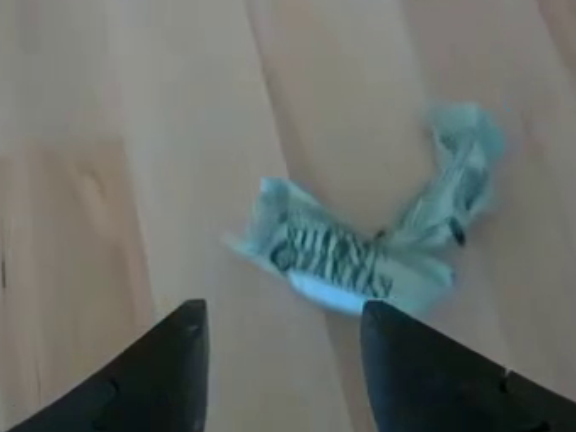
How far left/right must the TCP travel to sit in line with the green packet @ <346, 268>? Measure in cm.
right by 1.7
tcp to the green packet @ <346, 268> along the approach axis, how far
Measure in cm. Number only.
3.1
